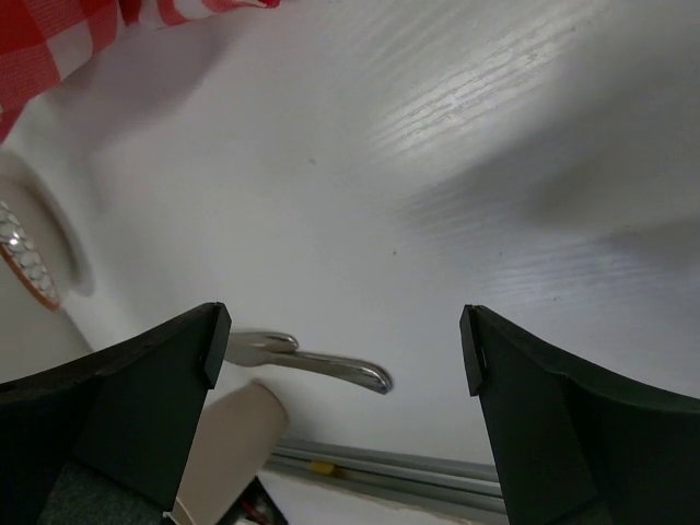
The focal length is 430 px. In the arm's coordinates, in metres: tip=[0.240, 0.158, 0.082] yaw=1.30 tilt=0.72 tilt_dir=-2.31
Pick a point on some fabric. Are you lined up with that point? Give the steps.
Fabric: pixel (49, 37)
Going straight down, the gripper lands at: (438, 239)
Error right in the image ~ -0.155 m
Error up in the image ~ 0.079 m
Image right, in the arm's axes = (cos(yaw), sin(yaw)) = (cos(1.30), sin(1.30)) = (0.267, 0.964)
Image up, in the arm's axes = (-sin(yaw), cos(yaw)) = (-0.964, 0.267)
Move = error right * image right + error up * image up = -0.155 * (0.267, 0.964) + 0.079 * (-0.964, 0.267) = (-0.118, -0.128) m
Goal = tip + move = (0.240, 0.158) + (-0.118, -0.128) = (0.122, 0.030) m
Distance to move = sqrt((-0.118)**2 + (-0.128)**2) = 0.174 m
Lined up (within 0.02 m)? 0.174 >= 0.02, so no
